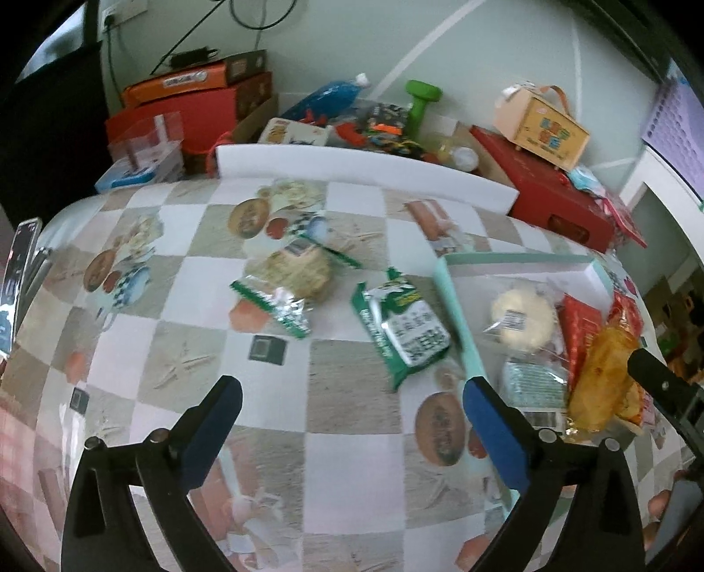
Q1. how wide would u say the green-and-white snack bag at (409, 336) is
A1. 1.9 inches.

Q2. For this image, determine the depth of the green-and-white snack bag at (409, 336).
A2. 6.8 inches.

